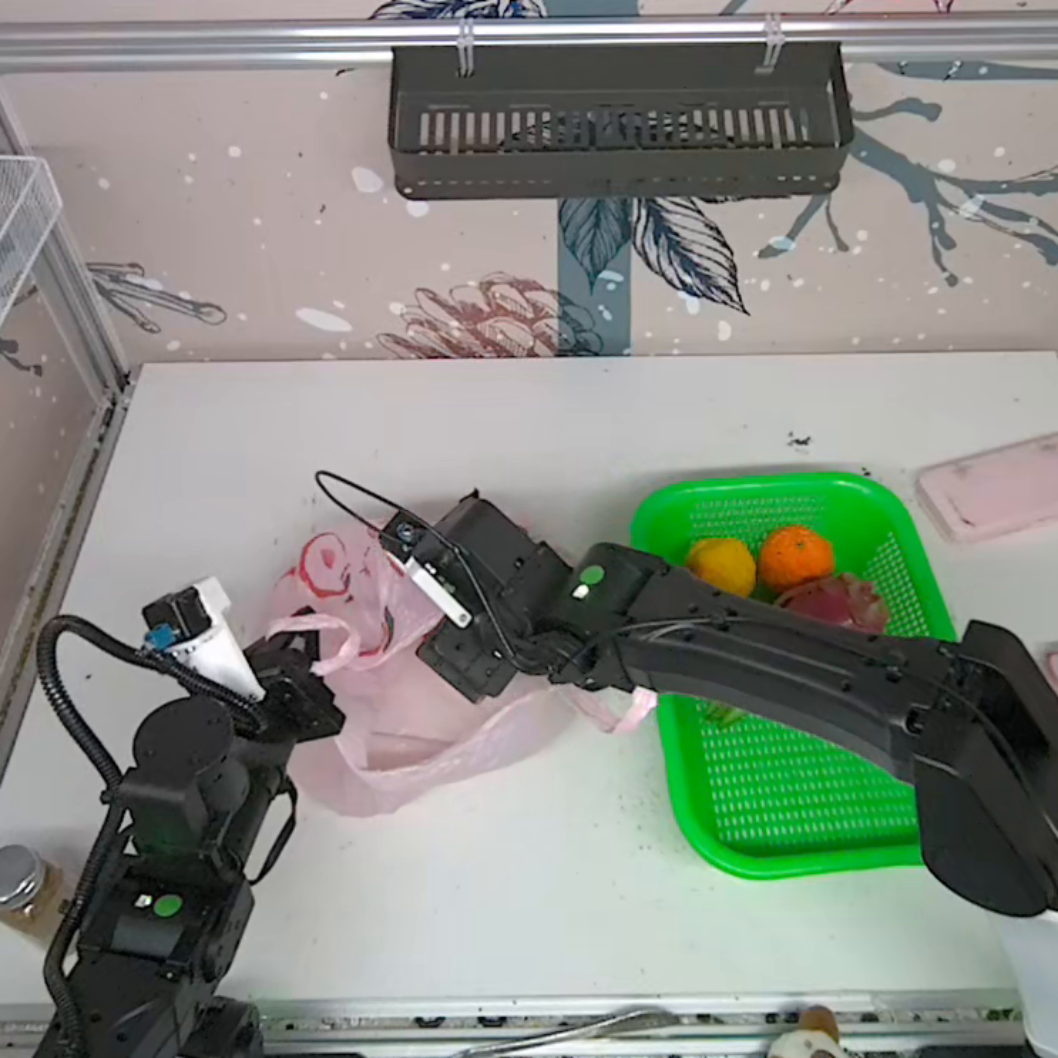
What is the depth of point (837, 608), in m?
0.931
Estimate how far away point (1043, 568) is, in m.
1.069
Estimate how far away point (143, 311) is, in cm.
123.7
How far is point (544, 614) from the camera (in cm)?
63.5
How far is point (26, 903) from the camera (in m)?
0.755
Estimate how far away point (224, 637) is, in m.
0.703
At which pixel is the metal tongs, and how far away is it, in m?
(608, 1020), 0.780 m
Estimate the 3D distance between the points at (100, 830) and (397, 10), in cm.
75.0
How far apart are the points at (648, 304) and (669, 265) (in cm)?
5.6
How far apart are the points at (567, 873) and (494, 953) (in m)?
0.088
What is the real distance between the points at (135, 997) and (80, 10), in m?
0.840
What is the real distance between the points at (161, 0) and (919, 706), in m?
0.887
